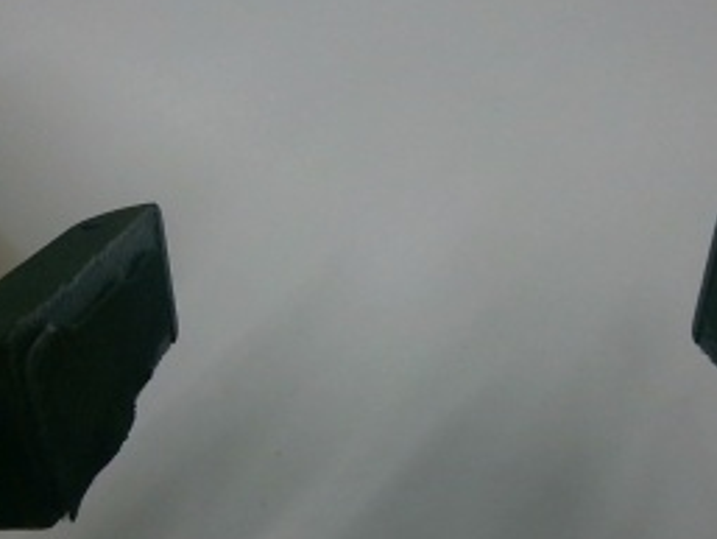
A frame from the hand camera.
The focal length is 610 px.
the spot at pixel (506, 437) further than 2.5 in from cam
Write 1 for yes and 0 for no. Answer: 1
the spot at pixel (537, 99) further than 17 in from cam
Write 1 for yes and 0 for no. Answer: 0
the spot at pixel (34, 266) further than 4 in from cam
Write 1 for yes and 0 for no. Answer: 0
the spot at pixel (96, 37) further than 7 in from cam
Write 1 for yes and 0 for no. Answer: 1
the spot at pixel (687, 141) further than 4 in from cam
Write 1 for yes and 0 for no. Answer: 1
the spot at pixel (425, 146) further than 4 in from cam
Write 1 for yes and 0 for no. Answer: 1
